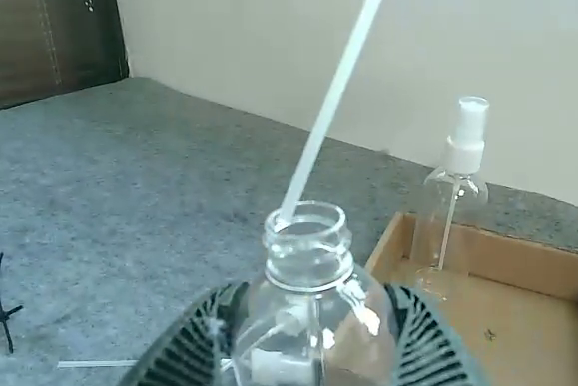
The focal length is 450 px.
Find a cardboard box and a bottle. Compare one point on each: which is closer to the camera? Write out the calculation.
Cardboard box: pixel (544, 315), depth ~ 31.0 cm
Bottle: pixel (313, 350), depth ~ 9.8 cm
Depths: 9.8 < 31.0
Closer to the camera: bottle
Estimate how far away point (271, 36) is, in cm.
54.5
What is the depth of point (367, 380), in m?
0.104
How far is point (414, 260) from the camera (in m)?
0.332
